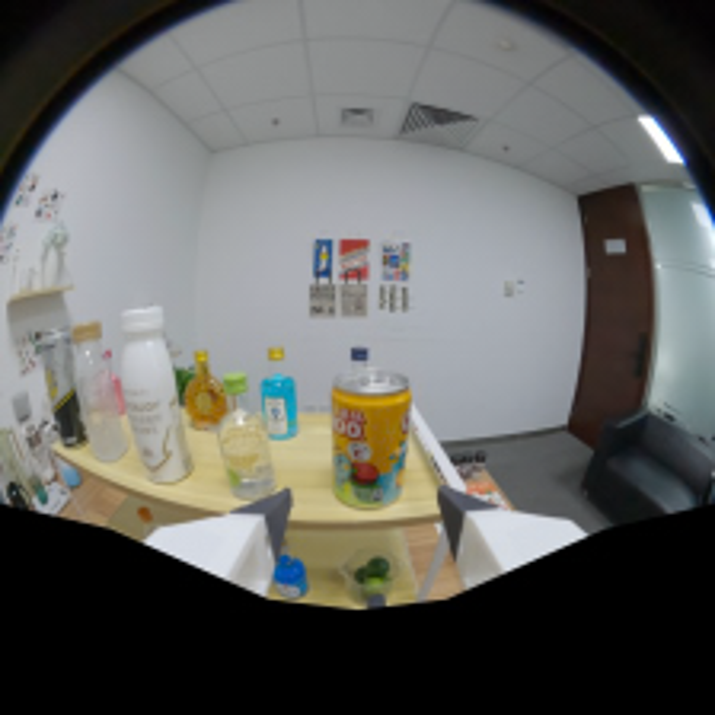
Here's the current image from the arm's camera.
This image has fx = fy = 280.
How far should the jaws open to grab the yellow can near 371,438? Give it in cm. About 4.8 cm
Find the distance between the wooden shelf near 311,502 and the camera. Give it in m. About 0.191 m
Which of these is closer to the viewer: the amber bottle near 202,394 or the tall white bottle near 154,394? The tall white bottle
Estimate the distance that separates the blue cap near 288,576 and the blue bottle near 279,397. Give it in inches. About 7.6 in
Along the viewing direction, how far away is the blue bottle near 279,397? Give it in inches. About 10.9 in
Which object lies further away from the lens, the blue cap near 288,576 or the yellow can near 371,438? The blue cap
